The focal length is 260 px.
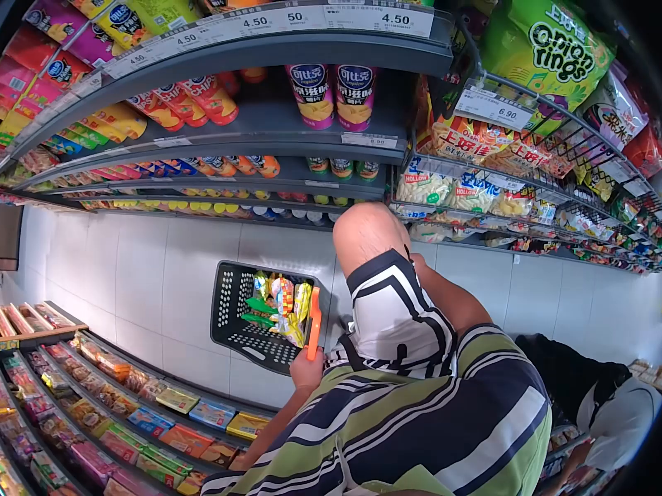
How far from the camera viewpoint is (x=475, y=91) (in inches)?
7.49

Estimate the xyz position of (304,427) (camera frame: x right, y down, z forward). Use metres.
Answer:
(-0.032, 0.261, 0.301)

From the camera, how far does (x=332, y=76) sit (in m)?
0.34

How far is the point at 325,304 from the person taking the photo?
1.49 metres

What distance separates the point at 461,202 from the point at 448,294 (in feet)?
1.19

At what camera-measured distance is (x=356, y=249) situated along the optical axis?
42.8cm

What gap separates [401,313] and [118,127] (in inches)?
29.89

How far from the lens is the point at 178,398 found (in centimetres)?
121.6

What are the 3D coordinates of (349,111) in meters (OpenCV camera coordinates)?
(0.037, -0.231, 0.388)

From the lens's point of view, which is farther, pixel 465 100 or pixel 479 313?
pixel 479 313

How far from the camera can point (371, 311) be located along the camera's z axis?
0.45 metres

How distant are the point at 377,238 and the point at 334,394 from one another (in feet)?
0.91

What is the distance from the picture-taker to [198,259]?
1546mm

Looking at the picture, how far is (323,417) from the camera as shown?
0.33 m

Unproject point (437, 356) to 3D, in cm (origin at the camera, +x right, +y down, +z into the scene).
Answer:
(21.1, 20.9, 43.3)

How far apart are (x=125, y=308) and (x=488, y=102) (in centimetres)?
242.4

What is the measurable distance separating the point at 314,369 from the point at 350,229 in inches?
14.98

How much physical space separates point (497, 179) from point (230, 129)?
58.8 cm

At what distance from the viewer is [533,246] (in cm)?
120.8
